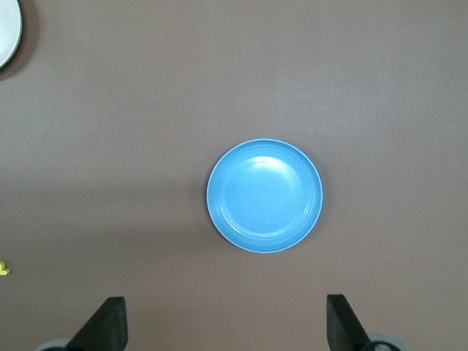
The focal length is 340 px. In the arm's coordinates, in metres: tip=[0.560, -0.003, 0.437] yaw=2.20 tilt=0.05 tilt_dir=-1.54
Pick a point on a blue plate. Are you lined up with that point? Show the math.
Blue plate: pixel (264, 187)
Spot straight below the gripper: (252, 188)
Error right in the picture ~ 0.021 m
Error up in the picture ~ 0.000 m
Picture right, in the arm's axes = (cos(yaw), sin(yaw)) = (cos(2.20), sin(2.20)) = (-0.589, 0.808)
Picture up, in the arm's axes = (-sin(yaw), cos(yaw)) = (-0.808, -0.589)
Move = error right * picture right + error up * picture up = 0.021 * (-0.589, 0.808) + 0.000 * (-0.808, -0.589) = (-0.012, 0.017) m
Goal = tip + move = (0.560, -0.003) + (-0.012, 0.017) = (0.548, 0.014) m
Length of the move = sqrt((-0.012)**2 + 0.017**2) = 0.021 m
Lined up (within 0.02 m)? 0.021 >= 0.02, so no
